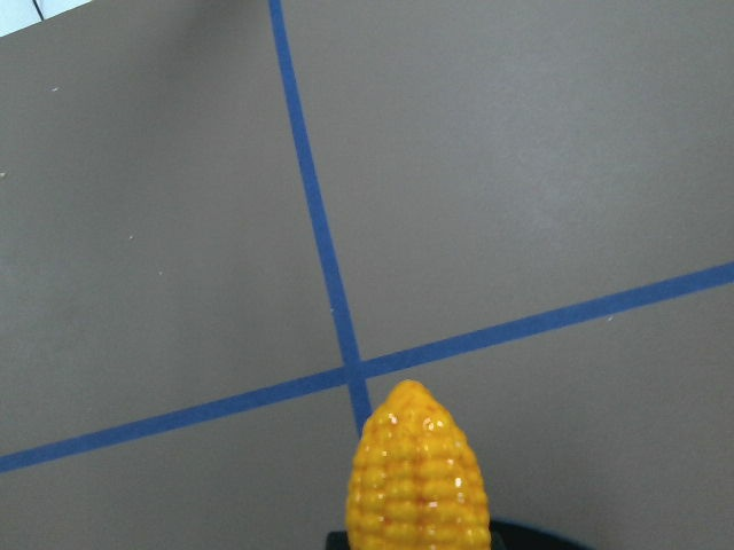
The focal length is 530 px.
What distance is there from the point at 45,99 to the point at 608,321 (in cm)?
45.6

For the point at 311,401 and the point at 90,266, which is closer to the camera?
the point at 311,401

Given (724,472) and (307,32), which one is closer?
(724,472)

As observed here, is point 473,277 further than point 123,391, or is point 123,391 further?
point 123,391

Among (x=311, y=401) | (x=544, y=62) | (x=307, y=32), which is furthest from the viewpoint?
(x=307, y=32)

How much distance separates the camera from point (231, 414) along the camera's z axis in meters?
0.296

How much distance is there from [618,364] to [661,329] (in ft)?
0.092

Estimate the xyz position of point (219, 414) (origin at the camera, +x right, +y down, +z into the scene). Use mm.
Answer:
(-83, 79, 297)

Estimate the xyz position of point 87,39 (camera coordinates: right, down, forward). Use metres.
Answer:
(-0.241, -0.202, 0.454)

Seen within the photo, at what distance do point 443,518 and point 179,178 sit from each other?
1.016 ft

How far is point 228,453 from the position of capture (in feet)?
0.943

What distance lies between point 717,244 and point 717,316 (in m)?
0.039

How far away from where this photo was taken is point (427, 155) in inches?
13.08

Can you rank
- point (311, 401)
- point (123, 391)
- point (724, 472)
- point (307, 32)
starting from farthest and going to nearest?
point (307, 32), point (123, 391), point (311, 401), point (724, 472)

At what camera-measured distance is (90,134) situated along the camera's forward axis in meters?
0.408

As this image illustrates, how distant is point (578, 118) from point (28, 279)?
37.8 cm

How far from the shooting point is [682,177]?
0.290 meters

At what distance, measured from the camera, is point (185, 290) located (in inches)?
13.14

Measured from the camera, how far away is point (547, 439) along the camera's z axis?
0.837 ft

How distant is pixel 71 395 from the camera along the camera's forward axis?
1.059 ft

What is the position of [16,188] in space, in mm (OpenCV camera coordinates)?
(-268, -65, 404)

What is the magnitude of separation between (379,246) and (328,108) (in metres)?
0.115

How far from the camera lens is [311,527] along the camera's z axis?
10.38 inches
